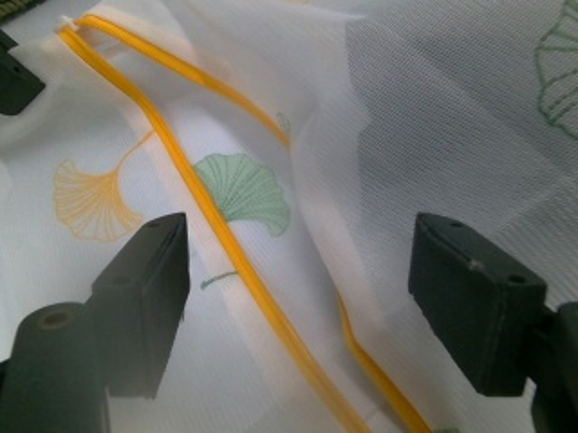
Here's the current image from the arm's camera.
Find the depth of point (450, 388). 10.3cm
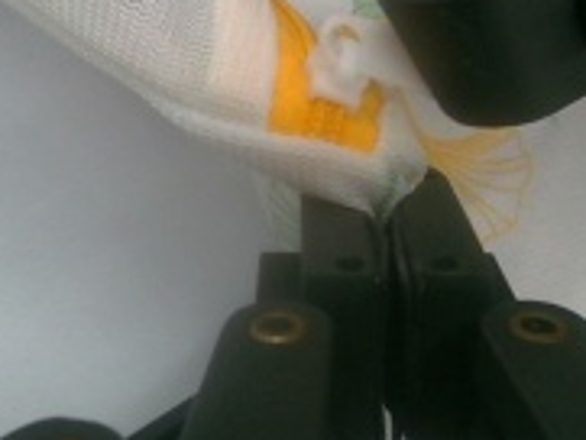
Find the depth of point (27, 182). 12.8cm
